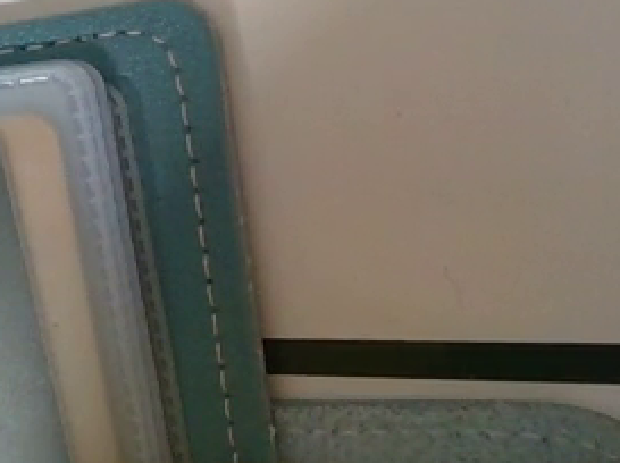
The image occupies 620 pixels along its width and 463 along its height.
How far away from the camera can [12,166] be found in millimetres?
82

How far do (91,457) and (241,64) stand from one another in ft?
0.138

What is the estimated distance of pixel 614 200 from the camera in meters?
0.083

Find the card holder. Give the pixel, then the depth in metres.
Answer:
[203, 200], 0.085 metres

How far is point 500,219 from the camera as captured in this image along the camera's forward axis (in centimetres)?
8.5

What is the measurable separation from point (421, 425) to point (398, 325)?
10 mm

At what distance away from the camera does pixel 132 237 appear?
83 mm

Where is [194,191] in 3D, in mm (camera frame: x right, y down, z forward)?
(-11, -4, 84)

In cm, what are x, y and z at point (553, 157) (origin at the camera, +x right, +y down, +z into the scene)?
(2.1, -0.7, 8.2)

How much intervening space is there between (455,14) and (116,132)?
0.032 meters

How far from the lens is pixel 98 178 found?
0.268ft

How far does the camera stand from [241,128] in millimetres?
86

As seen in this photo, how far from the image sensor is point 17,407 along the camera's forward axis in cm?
9.0

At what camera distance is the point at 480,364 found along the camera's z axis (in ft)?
0.293

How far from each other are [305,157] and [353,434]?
0.028 metres
